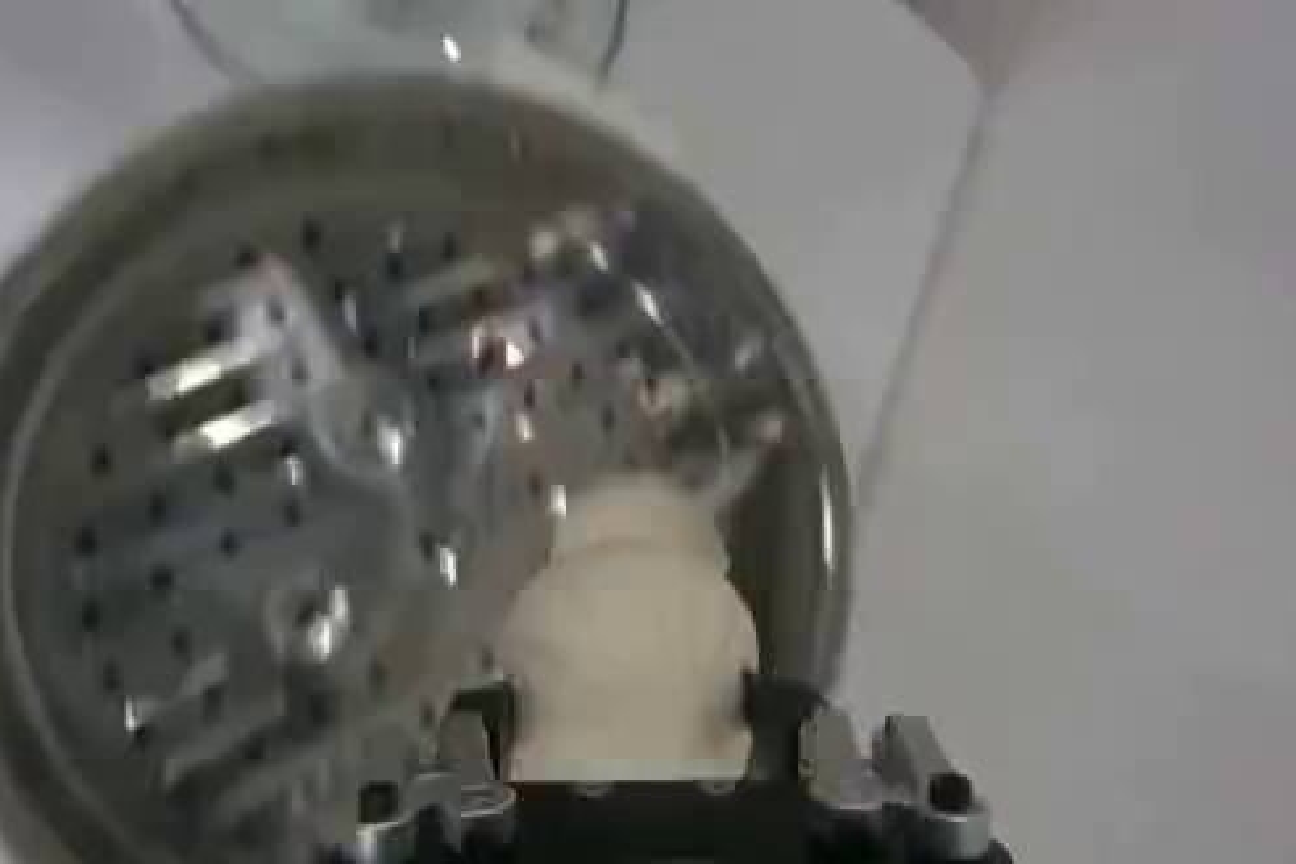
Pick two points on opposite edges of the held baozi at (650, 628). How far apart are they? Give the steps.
Actual size ≈ 6.0 cm
Endpoints: (504, 628), (754, 628)
Size in pixels = 754 − 504 = 250 px
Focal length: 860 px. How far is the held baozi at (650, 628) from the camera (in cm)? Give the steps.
Distance = focal length × actual size / size in pixels = 860 × 6.0 / 250 = 20.6 cm
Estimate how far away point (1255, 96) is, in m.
0.510
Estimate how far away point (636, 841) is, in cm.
12.6
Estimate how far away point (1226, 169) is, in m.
0.513
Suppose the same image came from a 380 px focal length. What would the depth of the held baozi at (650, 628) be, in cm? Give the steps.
Distance = focal length × actual size / size in pixels = 380 × 6.0 / 250 = 9.1 cm
